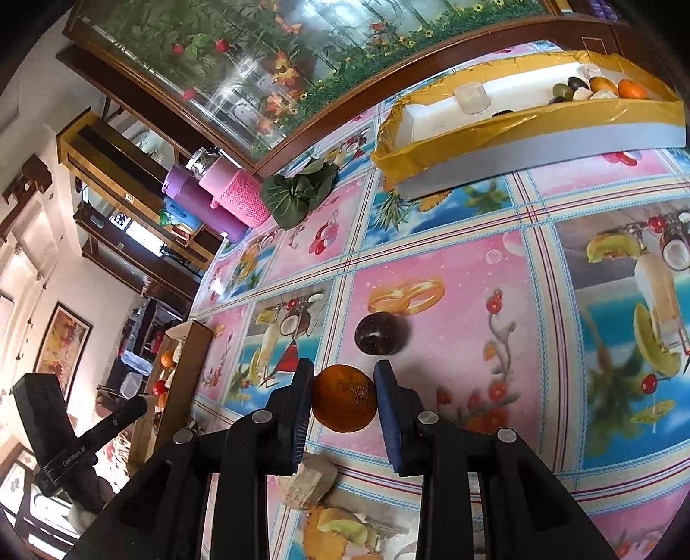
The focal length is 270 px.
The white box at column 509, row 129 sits 0.115 m from the camera.
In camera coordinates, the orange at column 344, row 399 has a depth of 0.108 m.
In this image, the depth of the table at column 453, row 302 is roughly 0.138 m.
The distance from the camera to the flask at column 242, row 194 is 0.421 m.
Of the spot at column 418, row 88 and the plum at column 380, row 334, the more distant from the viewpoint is the spot at column 418, row 88.
